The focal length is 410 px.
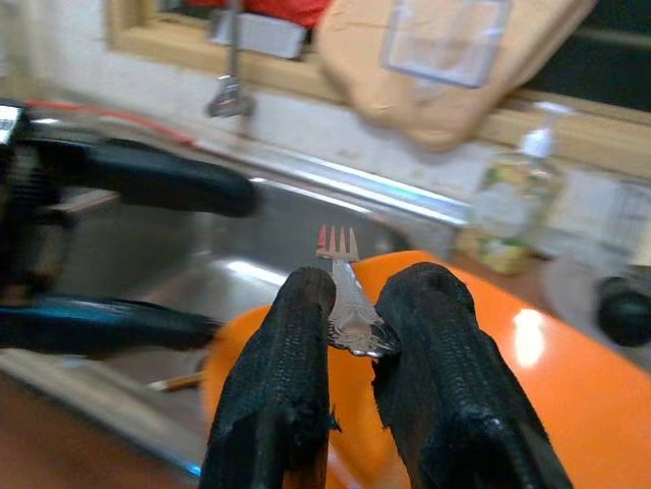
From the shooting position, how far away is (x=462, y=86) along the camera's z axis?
0.48m

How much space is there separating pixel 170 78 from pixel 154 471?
0.66 meters

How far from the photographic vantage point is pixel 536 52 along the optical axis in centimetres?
49.2

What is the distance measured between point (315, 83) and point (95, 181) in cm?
51.8

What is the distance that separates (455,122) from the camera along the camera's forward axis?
530 mm

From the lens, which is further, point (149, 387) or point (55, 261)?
point (149, 387)

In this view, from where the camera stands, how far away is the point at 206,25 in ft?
2.27

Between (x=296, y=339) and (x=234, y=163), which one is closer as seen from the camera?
(x=296, y=339)

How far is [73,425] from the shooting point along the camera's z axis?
208 mm

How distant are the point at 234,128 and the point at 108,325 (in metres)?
0.59

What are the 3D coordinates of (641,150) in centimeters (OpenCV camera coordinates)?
(37.4, -10.7, 48.4)

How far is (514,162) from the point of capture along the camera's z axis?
0.43 metres

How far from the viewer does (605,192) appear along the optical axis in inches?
19.75

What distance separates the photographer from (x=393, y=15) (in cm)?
48.4

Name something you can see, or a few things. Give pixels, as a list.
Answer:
- fork [340, 291]

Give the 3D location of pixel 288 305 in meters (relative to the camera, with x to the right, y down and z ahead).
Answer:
(-0.007, 0.013, 0.082)

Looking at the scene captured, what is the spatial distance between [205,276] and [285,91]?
306 millimetres
